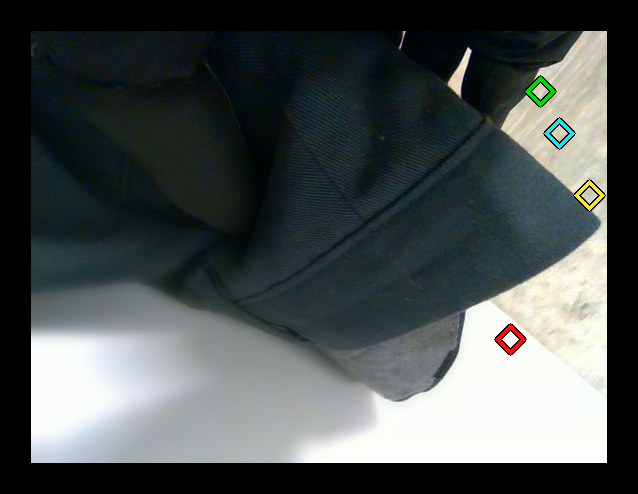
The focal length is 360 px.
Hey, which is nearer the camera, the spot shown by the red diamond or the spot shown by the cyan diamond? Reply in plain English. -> Should be the spot shown by the red diamond.
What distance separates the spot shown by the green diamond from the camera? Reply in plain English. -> It's 0.501m away.
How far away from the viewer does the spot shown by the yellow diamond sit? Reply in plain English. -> The depth is 0.461m.
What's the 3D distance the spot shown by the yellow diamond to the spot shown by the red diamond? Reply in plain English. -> My estimate is 0.225m.
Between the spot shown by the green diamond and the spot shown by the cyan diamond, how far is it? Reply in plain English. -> Looks like 0.069m.
